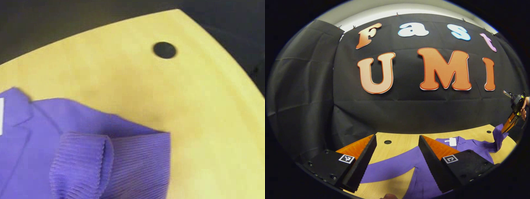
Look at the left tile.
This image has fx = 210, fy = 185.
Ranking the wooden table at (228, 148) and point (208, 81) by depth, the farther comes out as point (208, 81).
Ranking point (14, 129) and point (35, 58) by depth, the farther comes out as point (35, 58).
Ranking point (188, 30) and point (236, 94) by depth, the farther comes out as point (188, 30).
